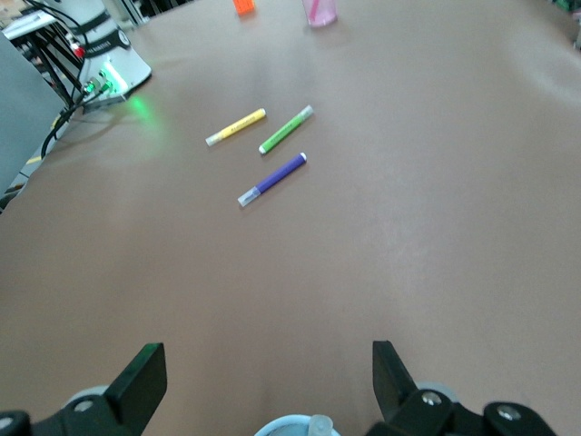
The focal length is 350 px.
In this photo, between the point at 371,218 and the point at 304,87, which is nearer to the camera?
the point at 371,218

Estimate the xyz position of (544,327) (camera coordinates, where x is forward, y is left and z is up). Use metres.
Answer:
(0.323, -0.234, -0.100)

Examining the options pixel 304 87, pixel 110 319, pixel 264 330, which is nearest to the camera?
pixel 264 330

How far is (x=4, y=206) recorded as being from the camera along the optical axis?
0.857 m

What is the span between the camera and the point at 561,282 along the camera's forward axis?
1.126 ft

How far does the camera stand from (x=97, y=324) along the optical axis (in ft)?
1.629

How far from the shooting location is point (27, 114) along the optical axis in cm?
100.7

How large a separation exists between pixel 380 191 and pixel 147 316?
36.5cm

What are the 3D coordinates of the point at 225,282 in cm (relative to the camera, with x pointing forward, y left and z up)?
(47.2, 9.0, -8.5)

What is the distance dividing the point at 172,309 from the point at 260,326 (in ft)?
0.449

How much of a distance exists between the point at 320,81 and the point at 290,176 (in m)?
0.283

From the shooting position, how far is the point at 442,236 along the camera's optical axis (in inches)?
16.36

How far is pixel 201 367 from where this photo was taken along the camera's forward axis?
405 millimetres

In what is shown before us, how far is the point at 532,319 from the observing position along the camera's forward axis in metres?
0.330

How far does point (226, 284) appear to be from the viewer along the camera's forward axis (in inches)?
18.54

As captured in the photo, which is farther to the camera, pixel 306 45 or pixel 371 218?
pixel 306 45

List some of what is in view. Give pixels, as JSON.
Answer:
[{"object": "blue marker", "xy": [320, 423]}]

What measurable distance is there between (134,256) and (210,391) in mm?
276
